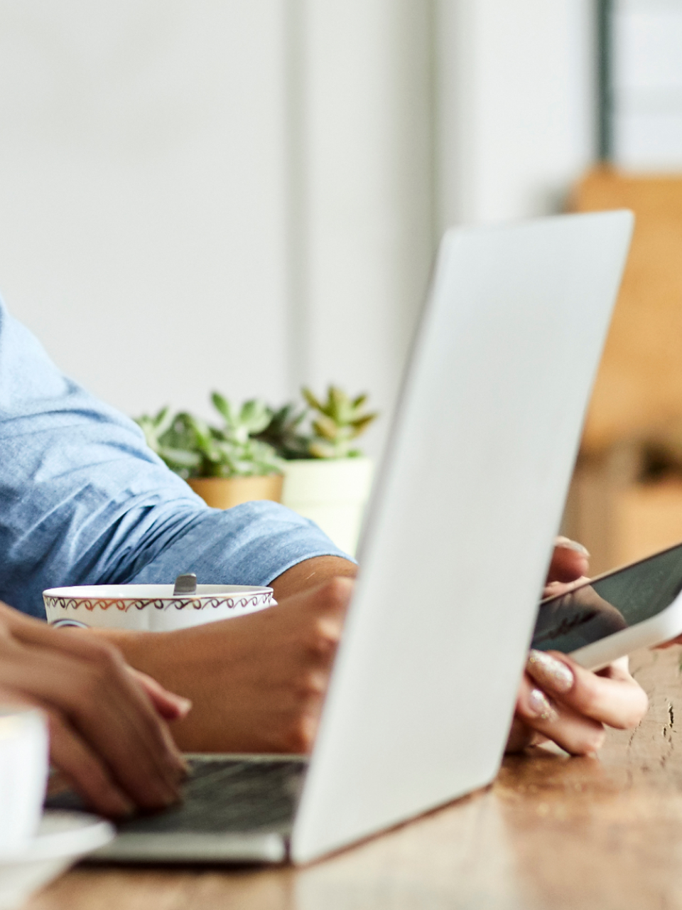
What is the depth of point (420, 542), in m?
2.02
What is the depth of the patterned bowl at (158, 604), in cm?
224.0
